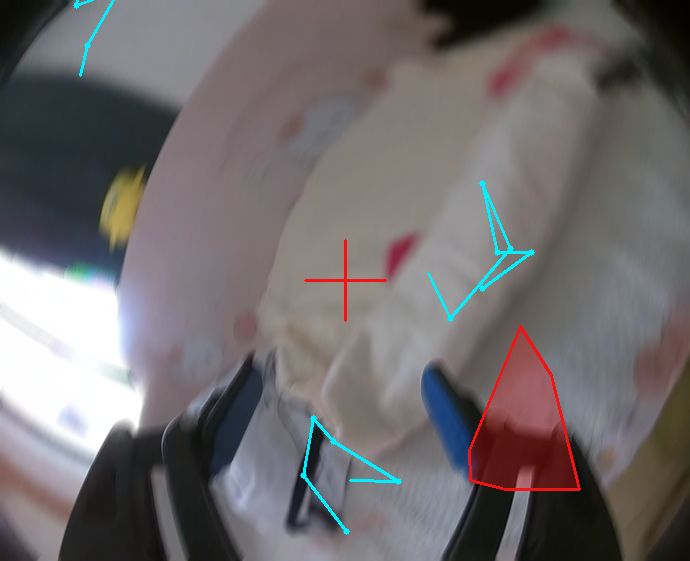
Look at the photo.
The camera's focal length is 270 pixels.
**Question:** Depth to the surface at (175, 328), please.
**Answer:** 515 mm.

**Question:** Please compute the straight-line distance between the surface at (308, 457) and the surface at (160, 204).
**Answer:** 527 mm.

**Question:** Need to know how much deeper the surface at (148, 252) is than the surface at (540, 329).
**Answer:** 270 mm.

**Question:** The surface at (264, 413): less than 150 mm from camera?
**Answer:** No.

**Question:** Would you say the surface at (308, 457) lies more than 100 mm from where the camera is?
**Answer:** Yes.

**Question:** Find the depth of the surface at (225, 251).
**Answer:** 495 mm.

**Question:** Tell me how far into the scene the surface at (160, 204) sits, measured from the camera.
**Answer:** 435 mm.

